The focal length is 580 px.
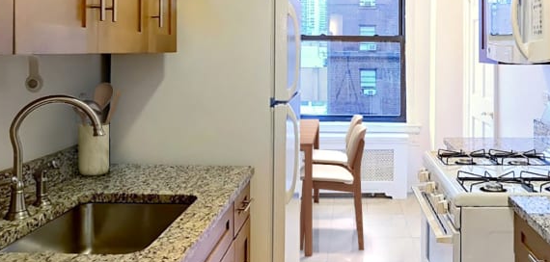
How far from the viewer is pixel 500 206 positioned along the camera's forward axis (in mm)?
1869

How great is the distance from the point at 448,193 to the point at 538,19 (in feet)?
2.25

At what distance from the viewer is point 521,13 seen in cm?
200

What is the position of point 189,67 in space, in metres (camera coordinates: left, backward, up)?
(0.36, -2.52, 0.28)

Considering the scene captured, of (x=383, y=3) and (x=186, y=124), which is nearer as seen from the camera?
(x=186, y=124)

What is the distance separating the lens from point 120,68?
256 centimetres

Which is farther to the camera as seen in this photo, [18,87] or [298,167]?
[298,167]

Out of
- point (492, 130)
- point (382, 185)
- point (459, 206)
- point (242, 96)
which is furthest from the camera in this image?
point (382, 185)

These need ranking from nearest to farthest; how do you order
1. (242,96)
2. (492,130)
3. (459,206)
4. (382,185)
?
(459,206), (242,96), (492,130), (382,185)

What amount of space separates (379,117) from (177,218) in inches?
152

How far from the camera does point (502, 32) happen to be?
2.25 meters

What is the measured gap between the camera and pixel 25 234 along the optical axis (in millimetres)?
1718

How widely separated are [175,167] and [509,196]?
1.37m

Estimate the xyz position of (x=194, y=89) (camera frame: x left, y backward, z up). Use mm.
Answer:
(333, -2521, 188)

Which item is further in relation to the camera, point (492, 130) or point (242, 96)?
point (492, 130)

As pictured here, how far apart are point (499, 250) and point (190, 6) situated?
1.56m

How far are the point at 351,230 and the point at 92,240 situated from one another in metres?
2.77

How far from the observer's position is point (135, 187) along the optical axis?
7.17 feet

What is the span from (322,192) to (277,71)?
124 inches

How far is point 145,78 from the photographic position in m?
2.56

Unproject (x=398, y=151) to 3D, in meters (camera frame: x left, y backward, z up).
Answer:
(-1.18, -5.38, -0.19)

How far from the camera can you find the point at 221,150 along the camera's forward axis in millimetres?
2547

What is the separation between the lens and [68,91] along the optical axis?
2.33 metres
